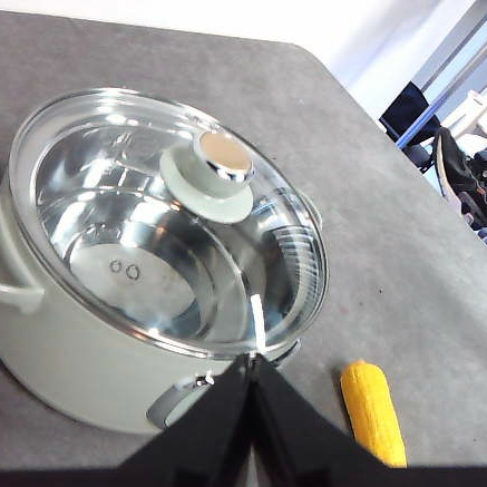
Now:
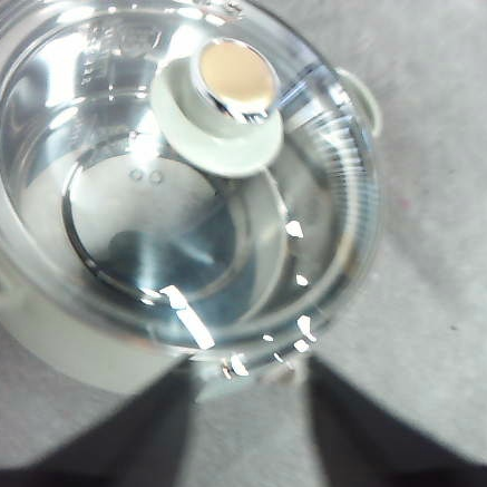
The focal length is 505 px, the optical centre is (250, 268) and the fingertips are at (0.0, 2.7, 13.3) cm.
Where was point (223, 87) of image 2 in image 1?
[215, 158]
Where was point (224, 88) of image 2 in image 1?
[216, 159]
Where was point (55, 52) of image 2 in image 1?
[86, 144]
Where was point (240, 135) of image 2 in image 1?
[224, 194]
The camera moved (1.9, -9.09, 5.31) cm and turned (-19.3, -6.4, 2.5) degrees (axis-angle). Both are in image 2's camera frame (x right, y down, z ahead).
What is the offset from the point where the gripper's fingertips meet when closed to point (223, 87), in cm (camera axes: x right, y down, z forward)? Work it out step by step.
Same point in image 1: (215, 158)
Lens distortion: small
Corrected for the turn = (215, 158) rotated by (19.3, 6.4, -2.5) degrees = (261, -41)
Disparity in y = -41 - 87 = -128 px
Pixels from centre = -41 - 268 = -309 px
Depth = (focal length * move down - pixels from centre * move ahead) / disparity = (505 * (-9.09) - (-309) * 5.31) / (-128) = (-4590.45 - (-1640.79)) / (-128) = -2949.66 / (-128) = 23.0 cm
Right of the camera = (x - centre x) * depth / focal length = (223 - 250) * 23.0 / 505 = -1.2 cm
Down from the camera = (y - centre y) * depth / focal length = (87 - 268) * 23.0 / 505 = -8.2 cm
From the fingertips = (right, down, depth) - fingertips = (-1.2, -8.2, 23.0) - (0.0, 2.7, 13.3) = (-1.2, -10.9, 9.7) cm
Between the fingers? no
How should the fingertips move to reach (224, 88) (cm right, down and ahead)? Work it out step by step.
Same point in image 1: (216, 159)
Lens distortion: small
Corrected for the turn = (216, 159) rotated by (19.3, 6.4, -2.5) degrees = (263, -40)
Disparity in y = -40 - 88 = -128 px
Pixels from centre = -40 - 268 = -308 px
Depth = (focal length * move down - pixels from centre * move ahead) / disparity = (505 * (-9.09) - (-308) * 5.31) / (-128) = (-4590.45 - (-1635.48)) / (-128) = -2954.97 / (-128) = 23.1 cm
Right of the camera = (x - centre x) * depth / focal length = (224 - 250) * 23.1 / 505 = -1.2 cm
Down from the camera = (y - centre y) * depth / focal length = (88 - 268) * 23.1 / 505 = -8.2 cm
From the fingertips = (right, down, depth) - fingertips = (-1.2, -8.2, 23.1) - (0.0, 2.7, 13.3) = (-1.2, -10.9, 9.8) cm
Between the fingers? no
